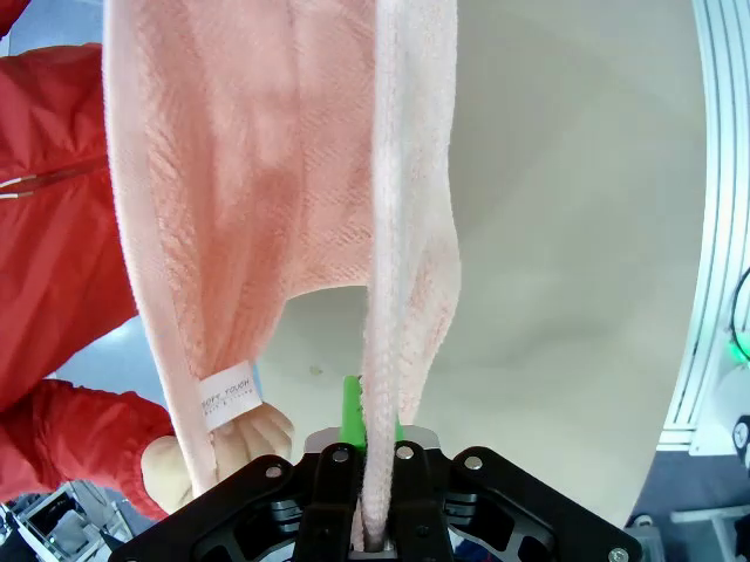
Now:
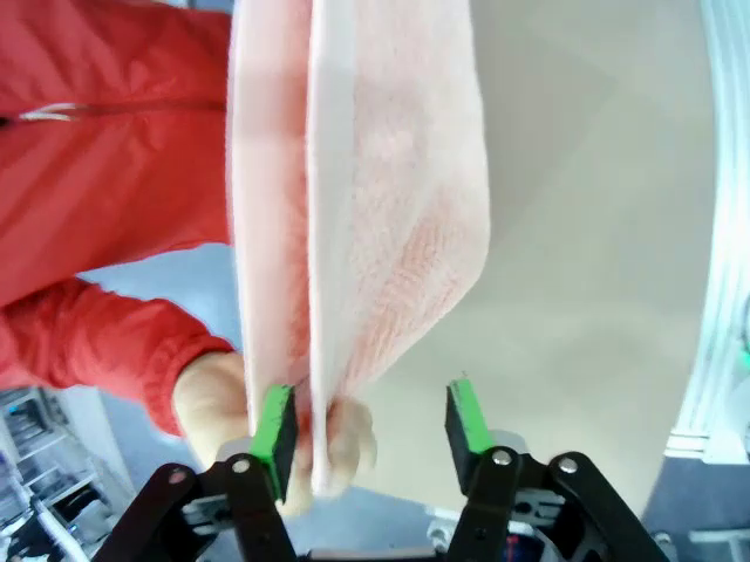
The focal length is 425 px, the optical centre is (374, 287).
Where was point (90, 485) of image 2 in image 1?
[65, 495]
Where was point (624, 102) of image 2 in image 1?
[612, 88]
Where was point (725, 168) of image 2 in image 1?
[711, 156]
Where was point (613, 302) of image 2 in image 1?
[601, 302]
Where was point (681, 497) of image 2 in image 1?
[660, 480]
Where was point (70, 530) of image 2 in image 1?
[48, 544]
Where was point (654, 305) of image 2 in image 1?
[644, 303]
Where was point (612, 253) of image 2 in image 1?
[600, 250]
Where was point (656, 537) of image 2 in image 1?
[637, 520]
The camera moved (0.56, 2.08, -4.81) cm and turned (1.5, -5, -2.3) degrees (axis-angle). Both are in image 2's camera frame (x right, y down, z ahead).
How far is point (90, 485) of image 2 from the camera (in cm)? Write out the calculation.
In image 1: (65, 495)
Lens distortion: too large to triangulate
Depth ≈ 358.7 cm
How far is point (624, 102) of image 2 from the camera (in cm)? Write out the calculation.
In image 1: (612, 88)
Lens distortion: too large to triangulate
Depth ≈ 40.0 cm
